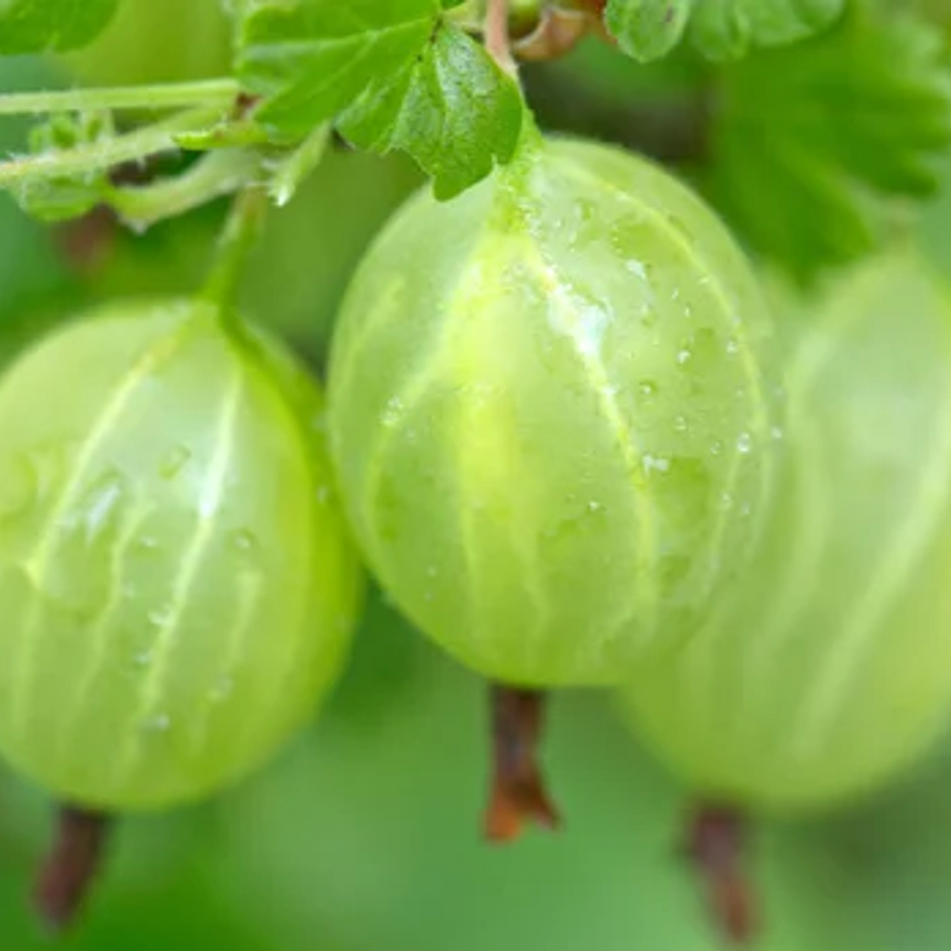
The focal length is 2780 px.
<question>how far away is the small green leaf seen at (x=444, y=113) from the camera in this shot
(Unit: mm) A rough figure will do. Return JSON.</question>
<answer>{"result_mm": 96}</answer>
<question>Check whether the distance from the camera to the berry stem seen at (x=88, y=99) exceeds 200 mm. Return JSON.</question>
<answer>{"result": false}</answer>
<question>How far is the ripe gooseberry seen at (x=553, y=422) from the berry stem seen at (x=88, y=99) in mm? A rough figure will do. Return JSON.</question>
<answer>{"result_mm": 21}</answer>
